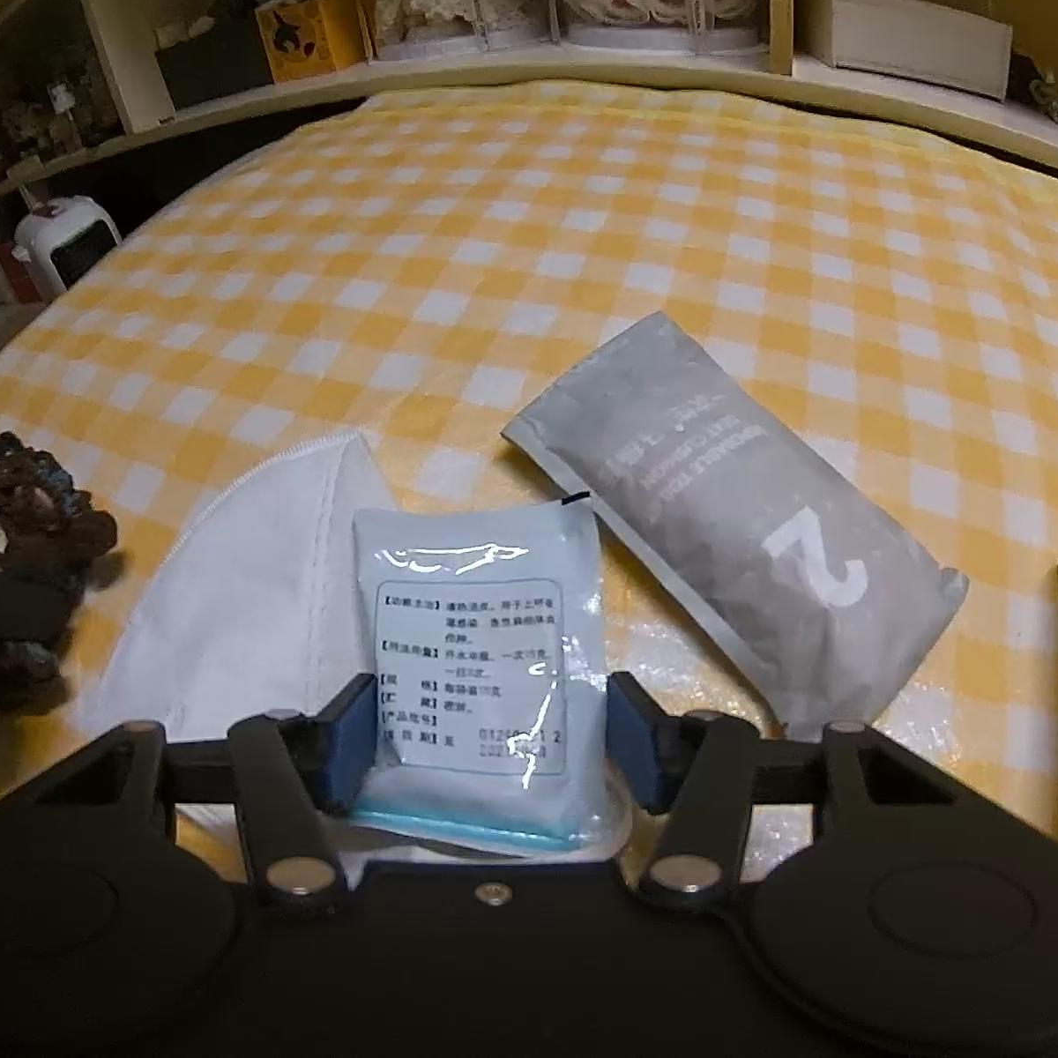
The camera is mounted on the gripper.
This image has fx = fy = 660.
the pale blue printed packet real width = 4.9 cm
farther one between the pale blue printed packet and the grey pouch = The grey pouch
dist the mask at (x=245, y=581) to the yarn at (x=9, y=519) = 8.7 cm
